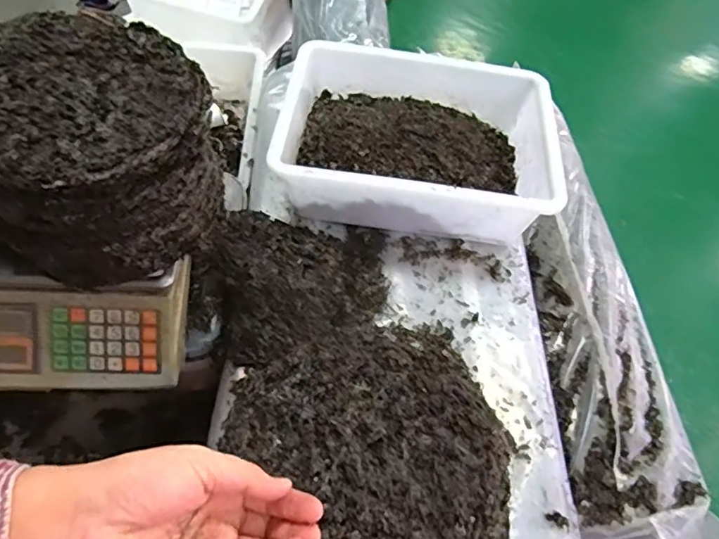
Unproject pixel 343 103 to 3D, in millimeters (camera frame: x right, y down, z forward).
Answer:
(-24, -248, 820)

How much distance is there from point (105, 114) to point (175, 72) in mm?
82

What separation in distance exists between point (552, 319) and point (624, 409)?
0.140m

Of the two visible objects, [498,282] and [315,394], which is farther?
[498,282]

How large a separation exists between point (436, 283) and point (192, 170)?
338mm

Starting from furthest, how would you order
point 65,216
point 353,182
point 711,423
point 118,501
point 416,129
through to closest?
point 711,423 → point 416,129 → point 353,182 → point 65,216 → point 118,501

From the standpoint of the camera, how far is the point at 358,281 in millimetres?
687

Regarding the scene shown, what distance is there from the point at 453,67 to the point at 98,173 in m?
0.536

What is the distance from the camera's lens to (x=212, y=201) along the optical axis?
563 mm

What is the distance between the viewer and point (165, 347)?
0.574 meters

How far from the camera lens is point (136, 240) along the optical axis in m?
0.493

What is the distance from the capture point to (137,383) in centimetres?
58.0

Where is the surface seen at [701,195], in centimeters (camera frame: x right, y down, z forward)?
(125.0, -27.1, 201.6)

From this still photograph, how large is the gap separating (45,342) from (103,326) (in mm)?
61

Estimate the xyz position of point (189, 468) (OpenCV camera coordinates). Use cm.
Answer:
(-9.6, 11.2, 30.8)

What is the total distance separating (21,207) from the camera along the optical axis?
43.1 cm

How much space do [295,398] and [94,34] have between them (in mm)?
384

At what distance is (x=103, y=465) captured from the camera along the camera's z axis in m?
0.303

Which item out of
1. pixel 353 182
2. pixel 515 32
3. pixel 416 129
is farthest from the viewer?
pixel 515 32

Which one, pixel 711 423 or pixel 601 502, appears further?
pixel 711 423

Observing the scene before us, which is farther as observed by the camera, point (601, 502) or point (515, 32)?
point (515, 32)

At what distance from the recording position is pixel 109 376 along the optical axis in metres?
0.574

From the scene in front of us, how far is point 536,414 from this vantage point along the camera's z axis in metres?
0.623
